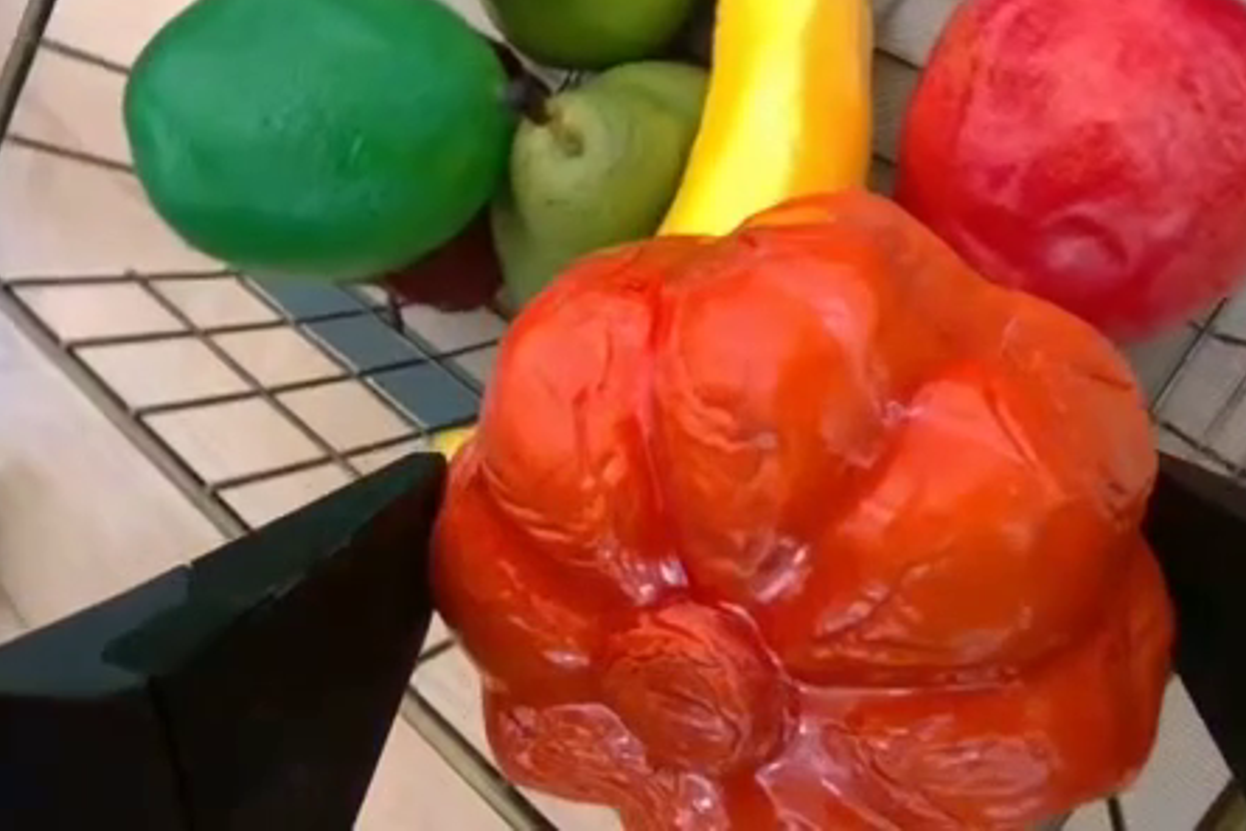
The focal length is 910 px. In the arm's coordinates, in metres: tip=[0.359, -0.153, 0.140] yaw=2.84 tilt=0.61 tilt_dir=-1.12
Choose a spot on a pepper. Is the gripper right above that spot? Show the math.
Pepper: pixel (815, 509)
Spot straight below the gripper: (779, 486)
Gap right in the picture ≈ 0.013 m
Gap up in the picture ≈ 0.001 m
Picture right, in the arm's axes = (cos(yaw), sin(yaw)) = (cos(2.84), sin(2.84)) = (-0.955, 0.297)
Picture up, in the arm's axes = (-sin(yaw), cos(yaw)) = (-0.297, -0.955)
Move = gap right * picture right + gap up * picture up = 0.013 * (-0.955, 0.297) + 0.001 * (-0.297, -0.955) = (-0.013, 0.003) m
New position = tip + move = (0.359, -0.153) + (-0.013, 0.003) = (0.346, -0.150) m
Distance to move = sqrt((-0.013)^2 + 0.003^2) = 0.013 m
Lined up (within 0.02 m)? 0.013 < 0.02, so yes
